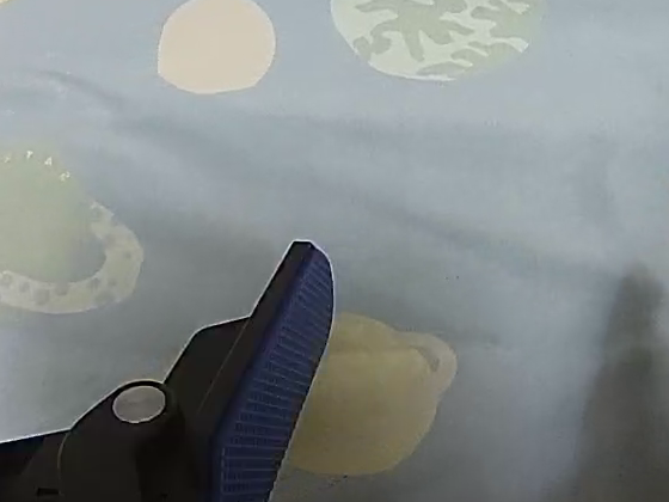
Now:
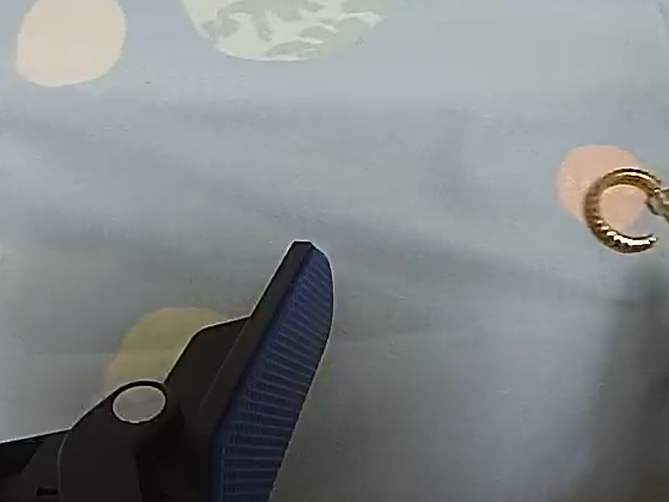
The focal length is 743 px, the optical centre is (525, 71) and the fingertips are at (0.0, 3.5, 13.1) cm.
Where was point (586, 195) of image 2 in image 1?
out of view
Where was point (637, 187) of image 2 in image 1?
out of view
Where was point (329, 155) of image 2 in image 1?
[479, 175]
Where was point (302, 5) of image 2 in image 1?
[453, 28]
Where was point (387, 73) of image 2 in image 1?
[535, 98]
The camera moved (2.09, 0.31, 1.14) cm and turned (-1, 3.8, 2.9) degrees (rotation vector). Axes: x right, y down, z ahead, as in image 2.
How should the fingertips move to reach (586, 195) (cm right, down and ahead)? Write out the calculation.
In image 1: out of view, so can't triangulate
Depth by eye: about 15.0 cm
Right of the camera = (x - centre x) * depth / focal length = (586 - 525) * 15.0 / 743 = 1.2 cm
Down from the camera = (y - centre y) * depth / focal length = (195 - 71) * 15.0 / 743 = 2.5 cm
From the fingertips = (right, down, depth) - fingertips = (1.2, 2.5, 15.0) - (0.0, 3.5, 13.1) = (1.2, -1.0, 1.9) cm
Would the fingertips close on that exact spot? no
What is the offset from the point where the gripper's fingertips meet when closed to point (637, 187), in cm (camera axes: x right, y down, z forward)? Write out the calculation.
In image 1: out of view, so can't triangulate
Depth by eye: about 15.3 cm
Right of the camera = (x - centre x) * depth / focal length = (637 - 525) * 15.3 / 743 = 2.3 cm
Down from the camera = (y - centre y) * depth / focal length = (187 - 71) * 15.3 / 743 = 2.4 cm
From the fingertips = (right, down, depth) - fingertips = (2.3, 2.4, 15.3) - (0.0, 3.5, 13.1) = (2.3, -1.1, 2.2) cm
Would the fingertips close on that exact spot? no
